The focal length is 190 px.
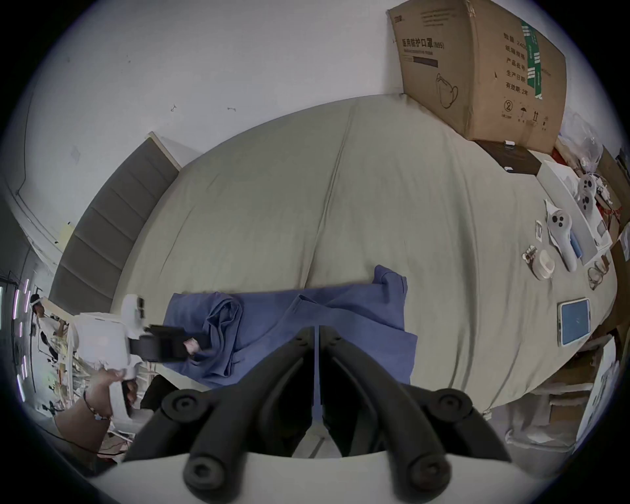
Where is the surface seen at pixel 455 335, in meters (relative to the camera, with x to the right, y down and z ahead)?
(0.178, 0.105, 0.177)

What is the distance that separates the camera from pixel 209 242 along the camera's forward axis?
0.411m

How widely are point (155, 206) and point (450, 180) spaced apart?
1309 millimetres

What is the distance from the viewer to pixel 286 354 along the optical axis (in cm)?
7.8

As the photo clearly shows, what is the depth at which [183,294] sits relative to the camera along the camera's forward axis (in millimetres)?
344

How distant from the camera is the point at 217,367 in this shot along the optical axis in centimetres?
22.8

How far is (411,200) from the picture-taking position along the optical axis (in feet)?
0.984

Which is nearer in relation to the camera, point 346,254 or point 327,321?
point 327,321

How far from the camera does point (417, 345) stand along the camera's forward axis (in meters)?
0.189

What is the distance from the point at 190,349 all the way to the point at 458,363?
363mm

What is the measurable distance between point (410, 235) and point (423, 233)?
0.022m

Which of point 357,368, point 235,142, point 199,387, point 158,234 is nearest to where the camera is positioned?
point 357,368

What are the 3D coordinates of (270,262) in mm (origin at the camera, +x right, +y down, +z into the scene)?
(-77, 17, 321)

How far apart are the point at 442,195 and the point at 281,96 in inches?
37.00

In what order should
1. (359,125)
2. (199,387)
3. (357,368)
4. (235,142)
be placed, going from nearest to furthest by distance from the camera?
(357,368) < (199,387) < (359,125) < (235,142)

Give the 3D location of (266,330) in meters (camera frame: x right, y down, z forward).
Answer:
(-0.071, 0.115, 0.252)

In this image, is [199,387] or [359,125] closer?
[199,387]

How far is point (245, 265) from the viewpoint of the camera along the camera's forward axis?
33.4cm

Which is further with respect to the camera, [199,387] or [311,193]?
[311,193]

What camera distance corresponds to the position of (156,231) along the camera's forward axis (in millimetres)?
593

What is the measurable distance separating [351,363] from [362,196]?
1.049ft

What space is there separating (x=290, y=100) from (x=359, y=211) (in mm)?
875

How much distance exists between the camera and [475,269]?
206 millimetres
